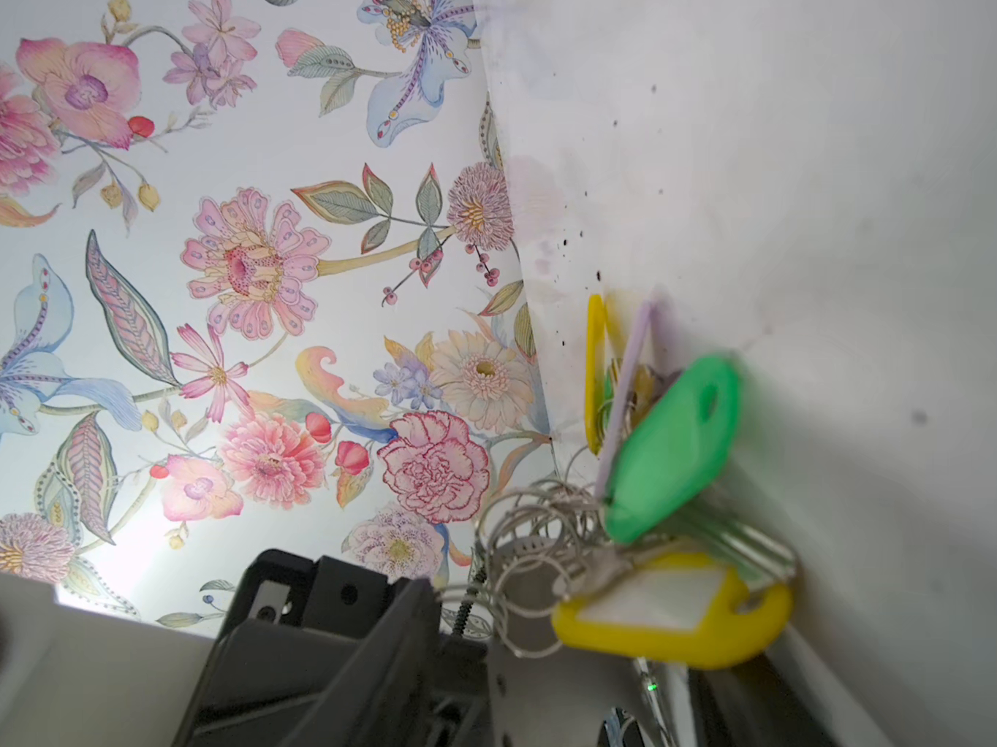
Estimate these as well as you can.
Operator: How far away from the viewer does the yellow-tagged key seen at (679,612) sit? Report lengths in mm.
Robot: 80
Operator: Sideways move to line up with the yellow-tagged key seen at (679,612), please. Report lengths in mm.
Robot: right: 21
